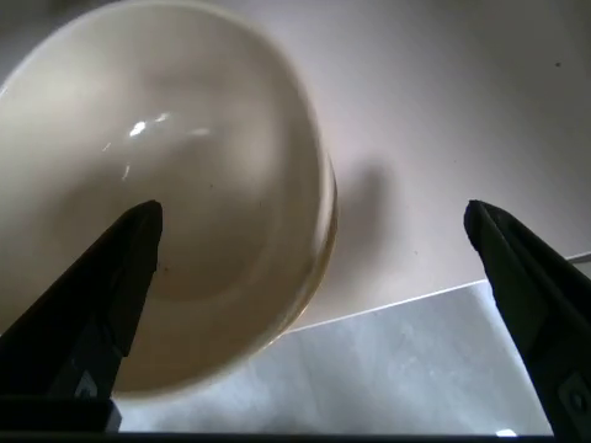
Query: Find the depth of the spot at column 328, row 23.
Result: 23.2 cm
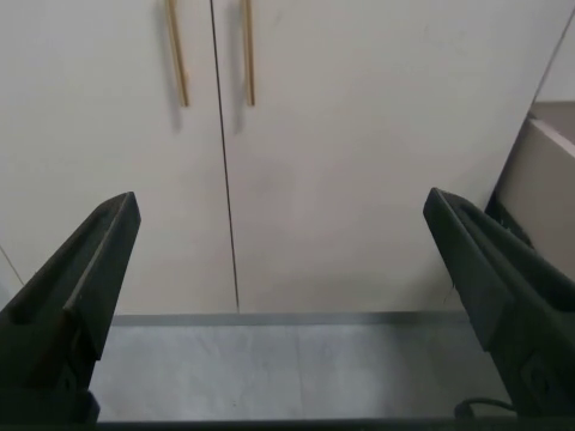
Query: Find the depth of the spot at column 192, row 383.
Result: 73.5 cm
